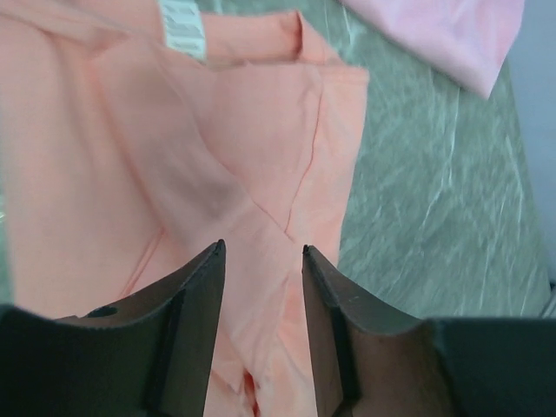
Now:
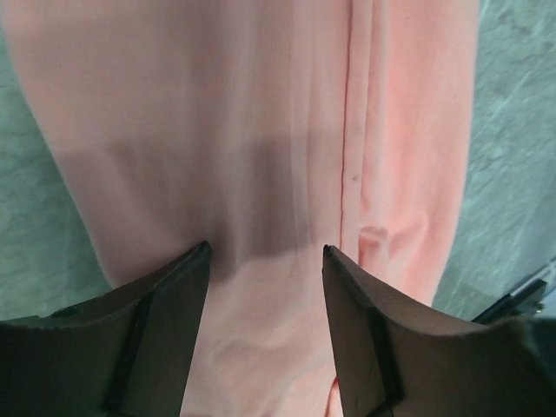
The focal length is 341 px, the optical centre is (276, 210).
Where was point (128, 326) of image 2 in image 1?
on the gripper
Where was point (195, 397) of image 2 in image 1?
out of view
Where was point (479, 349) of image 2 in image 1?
on the gripper
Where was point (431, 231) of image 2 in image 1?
out of view
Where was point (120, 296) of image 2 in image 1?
on the gripper
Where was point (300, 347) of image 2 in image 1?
out of view
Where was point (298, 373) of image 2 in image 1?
out of view
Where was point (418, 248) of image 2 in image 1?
out of view
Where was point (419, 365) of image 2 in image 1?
on the gripper
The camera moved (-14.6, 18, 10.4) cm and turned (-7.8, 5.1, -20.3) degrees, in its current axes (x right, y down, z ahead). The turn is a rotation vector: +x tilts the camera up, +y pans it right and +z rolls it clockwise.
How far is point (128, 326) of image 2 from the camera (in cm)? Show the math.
Match in image 1: it moves with the camera, so can't triangulate
Depth ≈ 7.4 cm
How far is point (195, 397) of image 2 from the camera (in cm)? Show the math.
Match in image 1: out of view, so can't triangulate
Depth ≈ 17.5 cm
